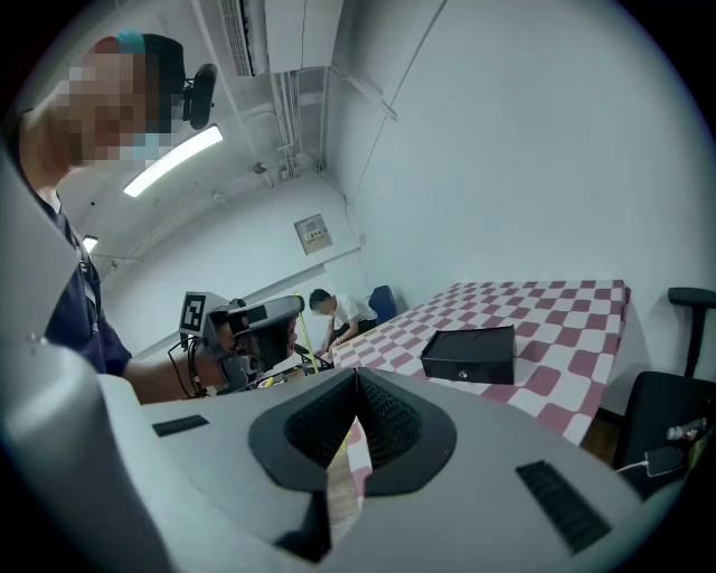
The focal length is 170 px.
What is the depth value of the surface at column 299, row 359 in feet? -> 9 feet
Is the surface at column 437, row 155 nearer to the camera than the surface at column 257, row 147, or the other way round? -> the surface at column 437, row 155
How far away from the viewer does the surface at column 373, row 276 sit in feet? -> 9 feet
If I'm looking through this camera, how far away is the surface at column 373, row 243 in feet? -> 8 feet
